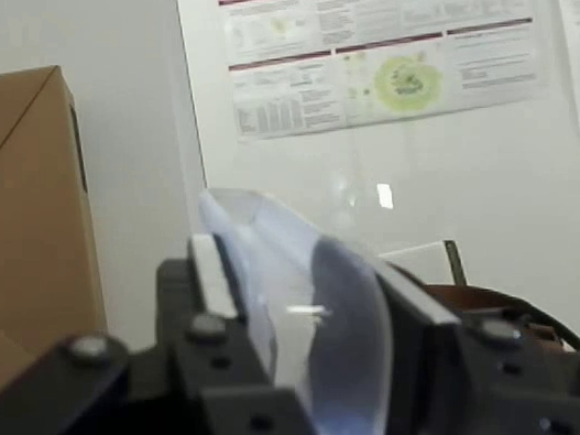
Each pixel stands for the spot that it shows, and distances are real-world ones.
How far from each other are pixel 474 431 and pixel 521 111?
9.127 feet

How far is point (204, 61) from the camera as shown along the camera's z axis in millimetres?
2690

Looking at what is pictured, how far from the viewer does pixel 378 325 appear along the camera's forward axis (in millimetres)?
148

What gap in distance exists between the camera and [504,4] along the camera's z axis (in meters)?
2.774

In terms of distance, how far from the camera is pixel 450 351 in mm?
128

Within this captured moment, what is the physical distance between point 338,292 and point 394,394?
2.3cm

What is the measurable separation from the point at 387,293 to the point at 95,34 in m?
1.164

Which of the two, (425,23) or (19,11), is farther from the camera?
(425,23)

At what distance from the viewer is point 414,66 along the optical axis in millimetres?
2754

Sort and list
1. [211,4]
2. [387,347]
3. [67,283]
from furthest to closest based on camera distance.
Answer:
[211,4] > [67,283] > [387,347]

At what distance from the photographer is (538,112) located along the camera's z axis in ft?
9.119

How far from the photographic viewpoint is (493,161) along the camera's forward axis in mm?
2766

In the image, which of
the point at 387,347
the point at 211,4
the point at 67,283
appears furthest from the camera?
the point at 211,4

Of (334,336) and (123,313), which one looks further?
(123,313)

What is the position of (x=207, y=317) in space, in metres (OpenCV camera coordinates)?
(-0.013, 0.016, 0.129)

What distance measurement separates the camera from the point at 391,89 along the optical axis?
274.9 centimetres

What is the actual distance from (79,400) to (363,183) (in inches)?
103.87

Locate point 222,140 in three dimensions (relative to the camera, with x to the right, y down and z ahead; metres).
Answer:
(-0.224, -0.257, 2.686)

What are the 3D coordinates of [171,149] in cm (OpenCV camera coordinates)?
(-18.3, -10.6, 123.5)

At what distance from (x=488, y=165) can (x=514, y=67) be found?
326mm

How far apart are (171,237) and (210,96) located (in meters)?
1.519

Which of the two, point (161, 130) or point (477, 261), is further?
point (477, 261)

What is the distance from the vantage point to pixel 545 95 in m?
2.782
